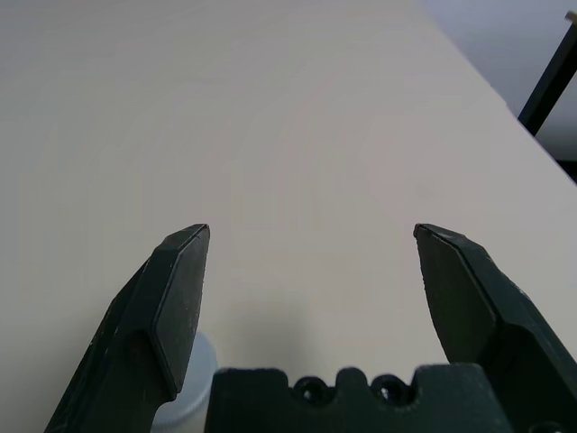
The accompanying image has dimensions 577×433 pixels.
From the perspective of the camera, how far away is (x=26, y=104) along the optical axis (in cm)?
37.8

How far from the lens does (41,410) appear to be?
0.526ft

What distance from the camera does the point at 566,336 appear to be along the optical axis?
202 mm

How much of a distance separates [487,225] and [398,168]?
0.089 m

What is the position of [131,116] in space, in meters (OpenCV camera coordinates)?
(-0.156, -0.102, 0.368)

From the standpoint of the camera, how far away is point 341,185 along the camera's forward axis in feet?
0.977

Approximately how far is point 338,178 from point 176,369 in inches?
9.47

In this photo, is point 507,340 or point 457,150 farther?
point 457,150

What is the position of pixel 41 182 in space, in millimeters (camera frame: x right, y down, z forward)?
(-192, -26, 283)

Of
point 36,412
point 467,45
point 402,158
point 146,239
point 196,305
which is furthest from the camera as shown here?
point 467,45

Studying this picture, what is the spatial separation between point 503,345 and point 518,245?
215 millimetres

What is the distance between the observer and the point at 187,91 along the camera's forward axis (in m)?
0.419

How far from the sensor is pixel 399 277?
0.229 m

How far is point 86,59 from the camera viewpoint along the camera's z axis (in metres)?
0.479

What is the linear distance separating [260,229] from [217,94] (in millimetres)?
229

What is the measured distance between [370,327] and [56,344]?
16.8 centimetres

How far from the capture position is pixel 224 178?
0.298 metres

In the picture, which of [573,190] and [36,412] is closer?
[36,412]

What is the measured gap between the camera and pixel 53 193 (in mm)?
274

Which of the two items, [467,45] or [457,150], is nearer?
[457,150]

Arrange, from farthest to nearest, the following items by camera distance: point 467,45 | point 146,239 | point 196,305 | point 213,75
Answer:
point 467,45 → point 213,75 → point 146,239 → point 196,305

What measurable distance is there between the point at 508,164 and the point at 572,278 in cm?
13.4

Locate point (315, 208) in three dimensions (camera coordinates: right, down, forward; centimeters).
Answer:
(2.6, -0.5, 27.4)
